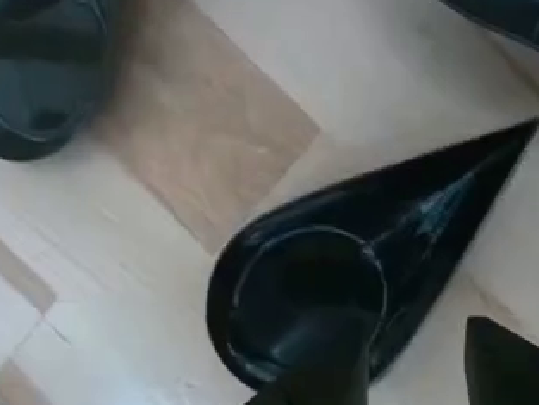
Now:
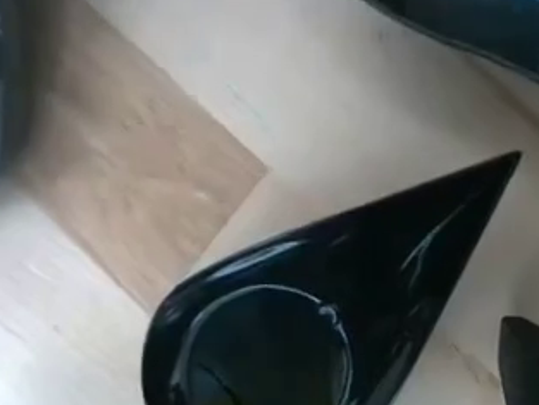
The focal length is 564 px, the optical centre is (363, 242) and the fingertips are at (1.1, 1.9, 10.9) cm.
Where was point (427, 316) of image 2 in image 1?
[448, 263]
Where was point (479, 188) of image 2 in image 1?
[498, 151]
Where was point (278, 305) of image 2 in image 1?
[329, 245]
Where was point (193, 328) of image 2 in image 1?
[253, 262]
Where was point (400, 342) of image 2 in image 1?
[426, 281]
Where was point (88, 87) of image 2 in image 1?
[166, 54]
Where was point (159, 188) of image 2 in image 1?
[224, 144]
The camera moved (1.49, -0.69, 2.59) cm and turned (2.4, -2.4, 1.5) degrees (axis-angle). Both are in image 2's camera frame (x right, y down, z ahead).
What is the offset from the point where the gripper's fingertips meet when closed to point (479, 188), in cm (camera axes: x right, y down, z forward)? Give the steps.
Match in image 1: (498, 151)
Lens distortion: small
With the camera's turn undone = (498, 151) rotated by (-2.4, 2.4, -1.5) degrees = (520, 170)
Disparity in x = 520 - 479 = 41 px
Pixels from centre = 520 - 363 = 157 px
Depth = (focal length × move right - pixels from centre × move ahead) / disparity = (564 × 1.49 - 157 × 2.59) / 41 = (840.36 - 406.63) / 41 = 433.73 / 41 = 10.6 cm
Right of the camera = (x - centre x) × depth / focal length = (479 - 363) × 10.6 / 564 = 2.2 cm
Down from the camera = (y - centre y) × depth / focal length = (188 - 242) × 10.6 / 564 = -1.0 cm
From the fingertips = (right, down, depth) - fingertips = (2.2, -1.0, 10.6) - (1.1, 1.9, 10.9) = (1.1, -2.9, -0.3) cm
Between the fingers? no
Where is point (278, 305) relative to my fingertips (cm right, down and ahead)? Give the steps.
Match in image 1: (329, 245)
Lens distortion: small
With the camera's turn undone = (329, 245) rotated by (-2.4, 2.4, -1.5) degrees = (353, 269)
Disparity in x = 353 - 278 = 75 px
Pixels from centre = 353 - 363 = -10 px
Depth = (focal length × move right - pixels from centre × move ahead) / disparity = (564 × 1.49 - (-10) × 2.59) / 75 = (840.36 - (-25.9)) / 75 = 866.26 / 75 = 11.6 cm
Right of the camera = (x - centre x) × depth / focal length = (278 - 363) × 11.6 / 564 = -1.7 cm
Down from the camera = (y - centre y) × depth / focal length = (305 - 242) × 11.6 / 564 = 1.3 cm
From the fingertips = (right, down, depth) - fingertips = (-1.7, 1.3, 11.6) - (1.1, 1.9, 10.9) = (-2.8, -0.6, 0.7) cm
Between the fingers? maybe
